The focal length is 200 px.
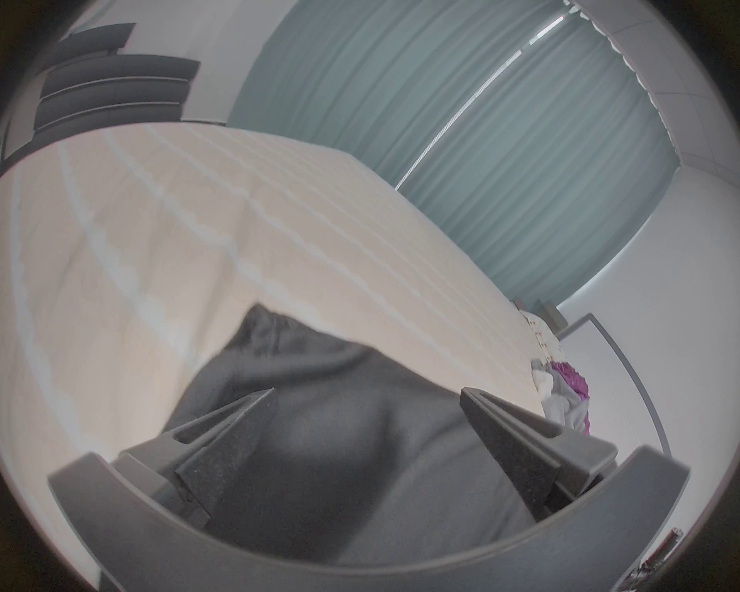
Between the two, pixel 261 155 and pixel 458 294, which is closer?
pixel 261 155

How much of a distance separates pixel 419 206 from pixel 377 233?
3.601 ft

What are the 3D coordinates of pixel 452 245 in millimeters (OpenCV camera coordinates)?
(407, -248, 932)

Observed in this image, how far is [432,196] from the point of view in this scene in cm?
123.4

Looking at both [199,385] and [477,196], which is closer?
[199,385]

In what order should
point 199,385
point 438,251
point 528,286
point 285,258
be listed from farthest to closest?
point 528,286, point 438,251, point 285,258, point 199,385

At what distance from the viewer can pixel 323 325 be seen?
15.5cm

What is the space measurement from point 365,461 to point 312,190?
14.65 inches

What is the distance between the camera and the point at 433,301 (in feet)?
1.049

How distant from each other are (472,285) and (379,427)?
608 mm

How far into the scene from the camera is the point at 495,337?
0.438 metres

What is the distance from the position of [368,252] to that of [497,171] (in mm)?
1345

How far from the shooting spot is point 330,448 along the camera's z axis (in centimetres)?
9.3

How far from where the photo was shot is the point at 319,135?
1186mm

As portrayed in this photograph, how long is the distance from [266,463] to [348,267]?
19.8cm

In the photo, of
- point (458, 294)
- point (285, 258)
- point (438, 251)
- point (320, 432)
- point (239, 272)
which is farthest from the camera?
point (438, 251)

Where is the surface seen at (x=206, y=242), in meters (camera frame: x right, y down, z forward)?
(-0.132, -0.043, 0.130)

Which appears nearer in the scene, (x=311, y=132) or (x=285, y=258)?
(x=285, y=258)

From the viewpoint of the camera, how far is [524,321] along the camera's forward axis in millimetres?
1032

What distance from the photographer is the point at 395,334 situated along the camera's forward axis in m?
0.204

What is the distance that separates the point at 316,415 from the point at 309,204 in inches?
10.80

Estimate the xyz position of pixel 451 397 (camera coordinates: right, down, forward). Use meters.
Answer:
(0.085, 0.106, 0.186)

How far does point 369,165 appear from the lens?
4.056ft
